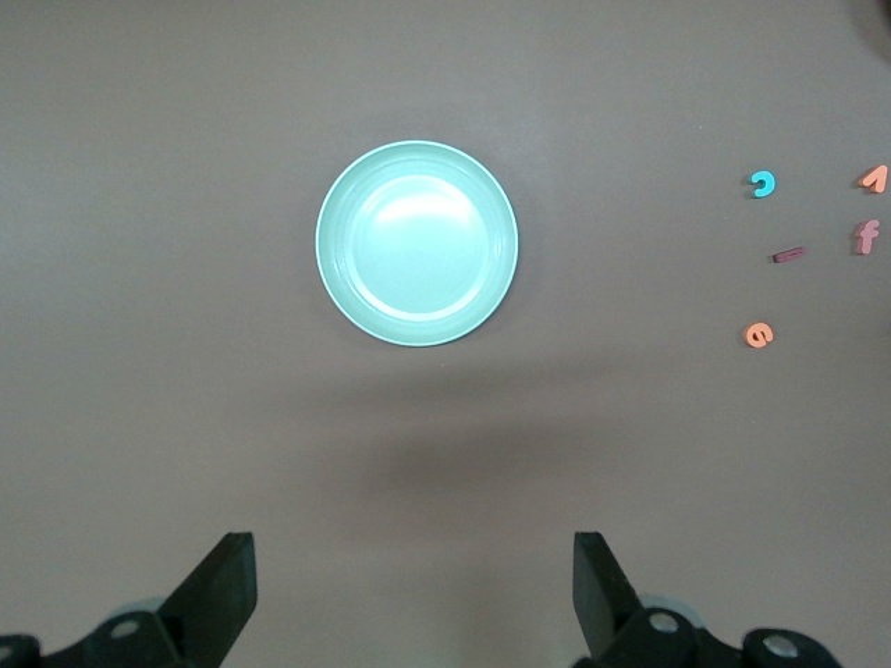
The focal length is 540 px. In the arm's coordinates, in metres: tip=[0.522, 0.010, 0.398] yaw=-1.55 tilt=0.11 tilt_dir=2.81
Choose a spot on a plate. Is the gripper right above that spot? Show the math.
Plate: pixel (415, 233)
Spot straight below the gripper: (454, 329)
Gap right in the image: about -0.037 m
Gap up in the image: about 0.095 m
Image right, in the arm's axes = (cos(yaw), sin(yaw)) = (cos(-1.55), sin(-1.55)) = (0.021, -1.000)
Image up, in the arm's axes = (-sin(yaw), cos(yaw)) = (1.000, 0.021)
Move = gap right * image right + gap up * image up = -0.037 * (0.021, -1.000) + 0.095 * (1.000, 0.021) = (0.094, 0.039) m
Goal = tip + move = (0.522, 0.010) + (0.094, 0.039) = (0.616, 0.049) m
Distance to move = sqrt(0.094^2 + 0.039^2) = 0.102 m
Lined up (within 0.02 m)? 0.102 >= 0.02, so no
